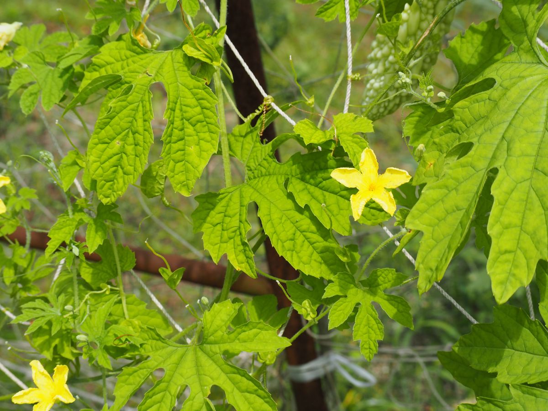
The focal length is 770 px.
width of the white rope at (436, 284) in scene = 3 mm
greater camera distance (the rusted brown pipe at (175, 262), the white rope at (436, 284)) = the rusted brown pipe
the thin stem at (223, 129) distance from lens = 577 mm
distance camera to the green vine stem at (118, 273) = 621 mm
